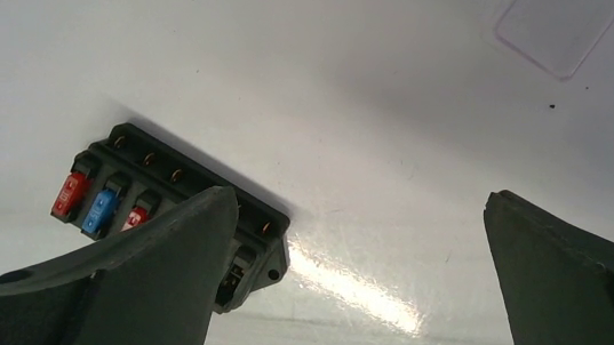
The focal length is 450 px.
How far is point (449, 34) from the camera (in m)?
0.20
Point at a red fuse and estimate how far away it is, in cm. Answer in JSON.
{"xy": [74, 187], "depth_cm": 18.5}
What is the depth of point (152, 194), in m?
0.19
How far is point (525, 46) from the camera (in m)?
0.20
